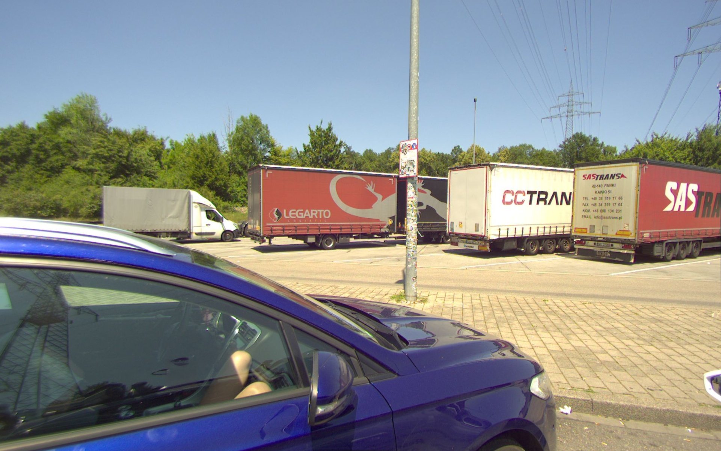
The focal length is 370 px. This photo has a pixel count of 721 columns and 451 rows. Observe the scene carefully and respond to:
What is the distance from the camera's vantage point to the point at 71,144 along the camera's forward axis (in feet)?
146

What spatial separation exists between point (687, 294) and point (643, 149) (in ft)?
121

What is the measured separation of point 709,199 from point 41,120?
70.3 m

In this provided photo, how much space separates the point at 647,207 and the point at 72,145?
53670 mm

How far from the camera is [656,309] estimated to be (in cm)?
601

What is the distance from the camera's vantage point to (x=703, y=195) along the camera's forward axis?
17.4m

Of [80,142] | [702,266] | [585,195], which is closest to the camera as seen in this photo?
[702,266]

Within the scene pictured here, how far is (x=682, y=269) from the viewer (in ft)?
42.3

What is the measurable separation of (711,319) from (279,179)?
617 inches

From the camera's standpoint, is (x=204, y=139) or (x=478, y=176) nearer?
(x=478, y=176)

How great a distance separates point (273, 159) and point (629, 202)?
34789 millimetres

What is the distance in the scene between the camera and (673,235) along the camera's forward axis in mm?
16138

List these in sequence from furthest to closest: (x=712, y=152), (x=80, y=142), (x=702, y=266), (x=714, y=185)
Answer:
(x=80, y=142), (x=712, y=152), (x=714, y=185), (x=702, y=266)

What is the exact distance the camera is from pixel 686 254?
1704 centimetres

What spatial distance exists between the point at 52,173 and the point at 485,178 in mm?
44539

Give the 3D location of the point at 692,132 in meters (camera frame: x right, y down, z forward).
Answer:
(32.16, -9.01, 36.12)

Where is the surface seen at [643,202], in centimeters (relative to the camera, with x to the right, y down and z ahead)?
(1099, -95, 1450)

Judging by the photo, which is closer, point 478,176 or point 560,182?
point 478,176

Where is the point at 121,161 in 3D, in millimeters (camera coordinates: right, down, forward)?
(-23497, -6271, 35900)

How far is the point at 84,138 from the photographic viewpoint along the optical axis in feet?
139

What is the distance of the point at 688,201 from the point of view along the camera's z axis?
16608 millimetres

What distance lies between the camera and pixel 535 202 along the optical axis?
17493mm

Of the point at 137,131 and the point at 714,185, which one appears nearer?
the point at 714,185
